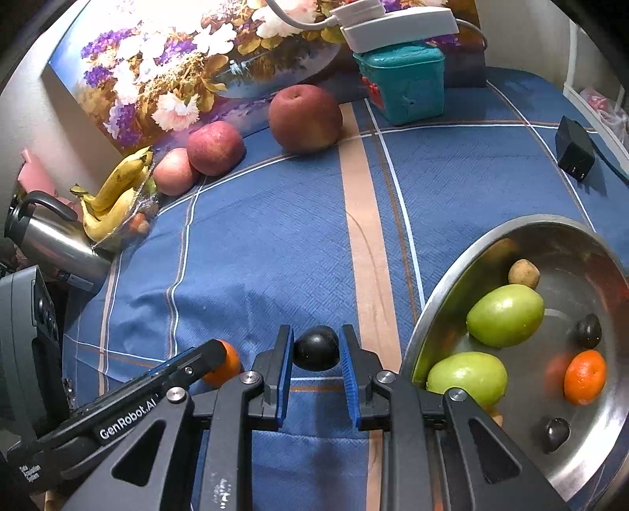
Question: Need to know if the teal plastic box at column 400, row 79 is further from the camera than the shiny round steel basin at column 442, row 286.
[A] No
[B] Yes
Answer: B

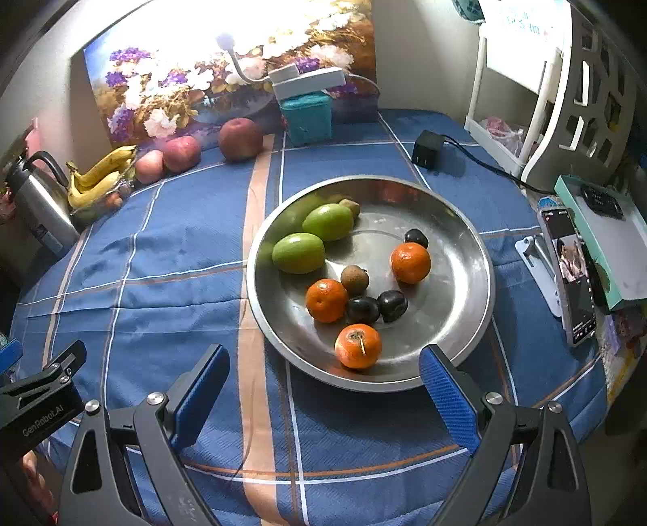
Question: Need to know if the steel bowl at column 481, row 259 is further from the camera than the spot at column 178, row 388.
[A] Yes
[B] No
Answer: A

